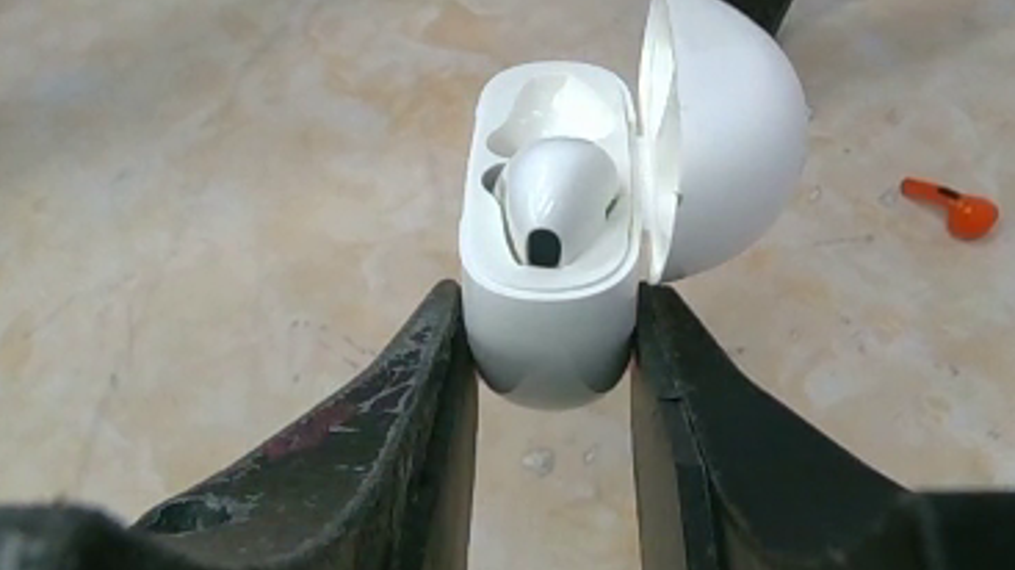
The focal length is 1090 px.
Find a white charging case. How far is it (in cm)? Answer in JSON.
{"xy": [714, 128], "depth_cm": 11.3}
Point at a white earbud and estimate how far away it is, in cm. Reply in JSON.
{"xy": [560, 184], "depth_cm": 11.9}
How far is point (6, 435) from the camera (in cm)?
33.3
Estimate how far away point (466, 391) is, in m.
0.120
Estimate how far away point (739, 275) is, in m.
0.345
